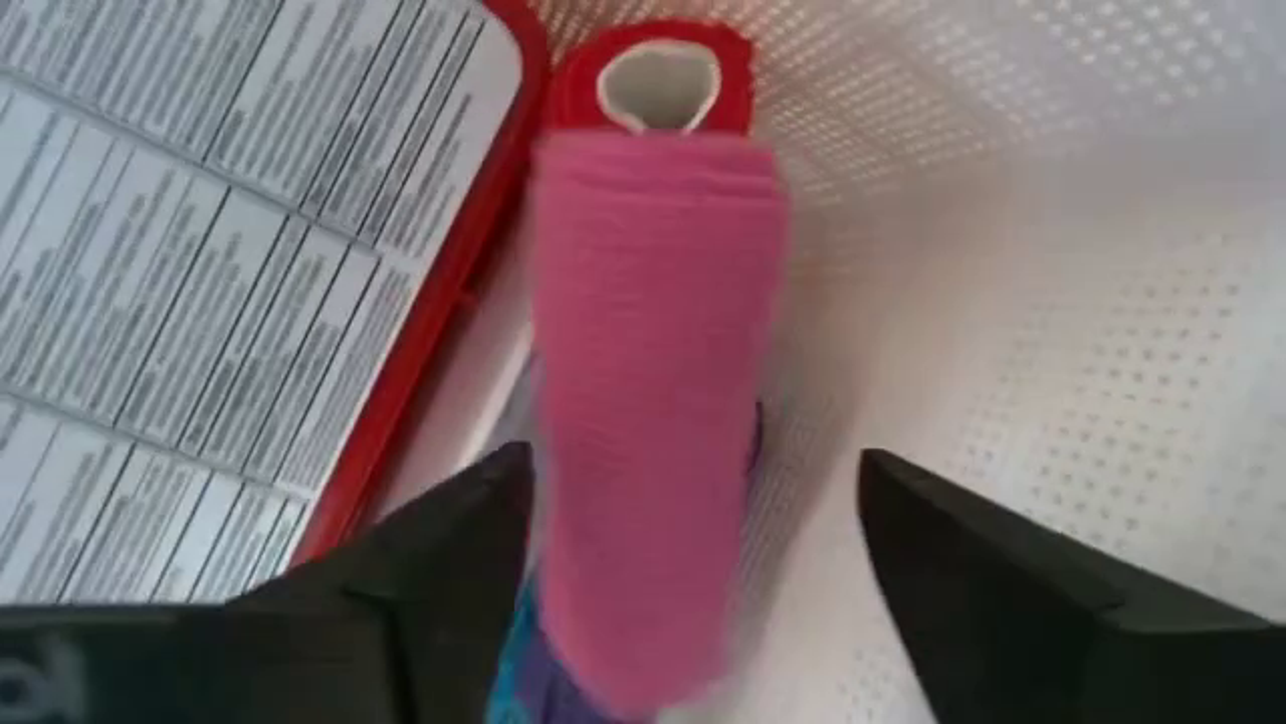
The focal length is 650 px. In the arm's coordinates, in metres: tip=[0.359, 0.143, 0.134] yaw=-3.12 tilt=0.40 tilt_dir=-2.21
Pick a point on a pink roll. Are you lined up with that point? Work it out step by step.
Pink roll: at (654, 383)
Spot straight below the gripper: (685, 467)
Error right in the image ≈ -0.008 m
Error up in the image ≈ 0.016 m
Image right, in the arm's axes = (cos(yaw), sin(yaw)) = (cos(-3.12), sin(-3.12)) = (-1.000, -0.022)
Image up, in the arm's axes = (-sin(yaw), cos(yaw)) = (0.022, -1.000)
Move = error right × image right + error up × image up = -0.008 × (-1.000, -0.022) + 0.016 × (0.022, -1.000) = (0.008, -0.016) m
Goal = tip + move = (0.359, 0.143) + (0.008, -0.016) = (0.367, 0.127) m
Length of the move = √(0.008² + (-0.016)²) = 0.018 m
Lined up (within 0.02 m)? 0.018 < 0.02, so yes
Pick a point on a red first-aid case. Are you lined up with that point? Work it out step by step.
Red first-aid case: at (222, 262)
Spot straight below the gripper: (685, 467)
Error right in the image ≈ -0.085 m
Error up in the image ≈ 0.039 m
Image right, in the arm's axes = (cos(yaw), sin(yaw)) = (cos(-3.12), sin(-3.12)) = (-1.000, -0.022)
Image up, in the arm's axes = (-sin(yaw), cos(yaw)) = (0.022, -1.000)
Move = error right × image right + error up × image up = -0.085 × (-1.000, -0.022) + 0.039 × (0.022, -1.000) = (0.086, -0.037) m
Goal = tip + move = (0.359, 0.143) + (0.086, -0.037) = (0.445, 0.106) m
Length of the move = √(0.086² + (-0.037)²) = 0.094 m
Lined up (within 0.02 m)? 0.094 ≥ 0.02, so no
